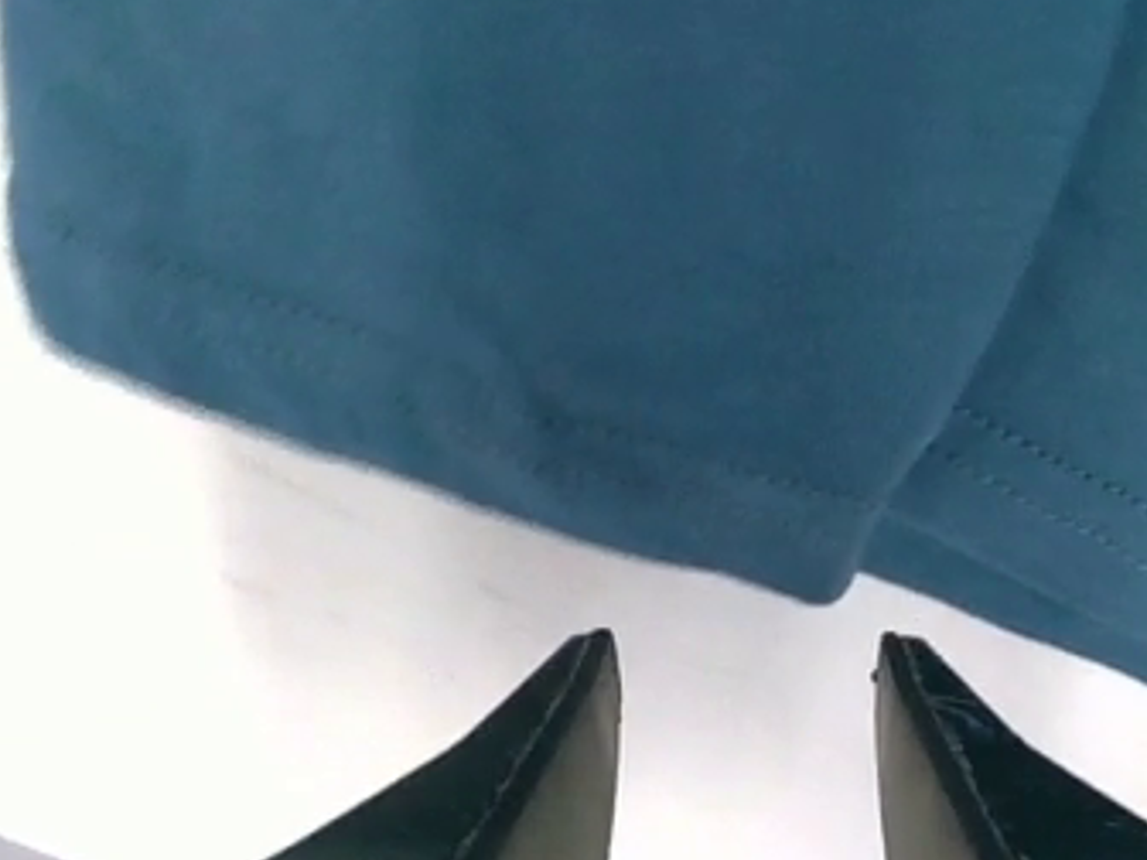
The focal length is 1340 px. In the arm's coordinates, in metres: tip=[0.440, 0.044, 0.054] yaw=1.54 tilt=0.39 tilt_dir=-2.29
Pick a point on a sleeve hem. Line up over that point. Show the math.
Sleeve hem: at (718, 520)
Going straight down, the gripper lands at: (806, 538)
Error right in the picture ≈ -0.011 m
Error up in the picture ≈ 0.002 m
Picture right, in the arm's axes = (cos(yaw), sin(yaw)) = (cos(1.54), sin(1.54)) = (0.031, 1.000)
Picture up, in the arm's axes = (-sin(yaw), cos(yaw)) = (-1.000, 0.031)
Move = error right * picture right + error up * picture up = -0.011 * (0.031, 1.000) + 0.002 * (-1.000, 0.031) = (-0.002, -0.011) m
Target = tip + move = (0.440, 0.044) + (-0.002, -0.011) = (0.438, 0.033) m
Length of the move = sqrt((-0.002)^2 + (-0.011)^2) = 0.011 m
Already lined up (within 0.02 m)? 0.011 < 0.02, so yes
